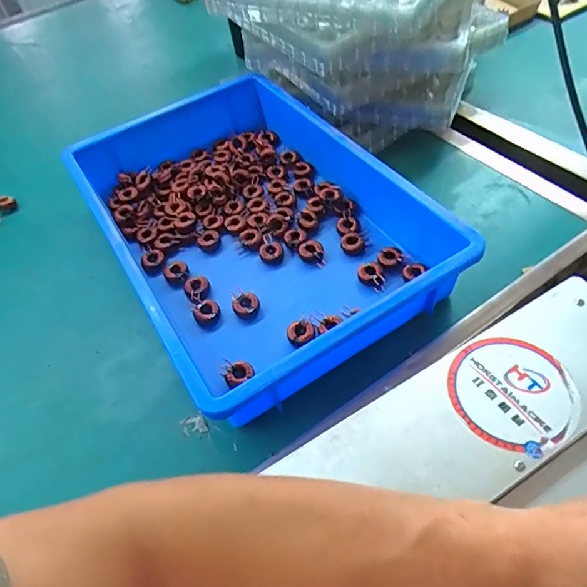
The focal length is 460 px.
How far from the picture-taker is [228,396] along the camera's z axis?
354mm

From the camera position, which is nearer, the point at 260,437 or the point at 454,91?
the point at 260,437

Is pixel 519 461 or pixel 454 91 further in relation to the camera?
pixel 454 91

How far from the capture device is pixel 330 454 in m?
0.357

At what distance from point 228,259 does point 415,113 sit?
32.1cm

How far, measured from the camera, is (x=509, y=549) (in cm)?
27.3

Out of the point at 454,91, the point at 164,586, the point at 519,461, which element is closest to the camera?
the point at 164,586

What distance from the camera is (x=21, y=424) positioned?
45.4 cm

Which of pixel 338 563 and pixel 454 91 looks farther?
pixel 454 91

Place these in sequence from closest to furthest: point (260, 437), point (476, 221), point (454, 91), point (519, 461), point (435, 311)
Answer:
point (519, 461), point (260, 437), point (435, 311), point (476, 221), point (454, 91)

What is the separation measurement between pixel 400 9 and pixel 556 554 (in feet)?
1.668

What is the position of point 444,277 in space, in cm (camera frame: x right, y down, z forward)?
(13.4, -1.4, 41.3)

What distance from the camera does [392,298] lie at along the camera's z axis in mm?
392

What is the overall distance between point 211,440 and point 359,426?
5.40 inches

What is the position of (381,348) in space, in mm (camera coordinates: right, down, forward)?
(86, 53, 452)

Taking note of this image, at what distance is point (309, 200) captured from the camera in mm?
577

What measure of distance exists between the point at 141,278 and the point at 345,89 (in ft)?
1.198

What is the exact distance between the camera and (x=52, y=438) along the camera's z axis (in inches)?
16.93

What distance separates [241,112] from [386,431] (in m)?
0.497

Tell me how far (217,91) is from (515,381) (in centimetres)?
52.0

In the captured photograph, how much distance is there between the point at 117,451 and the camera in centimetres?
41.8

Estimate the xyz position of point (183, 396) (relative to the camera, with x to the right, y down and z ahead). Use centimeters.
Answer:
(-10.5, 9.8, 44.1)

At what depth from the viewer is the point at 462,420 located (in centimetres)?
36.5
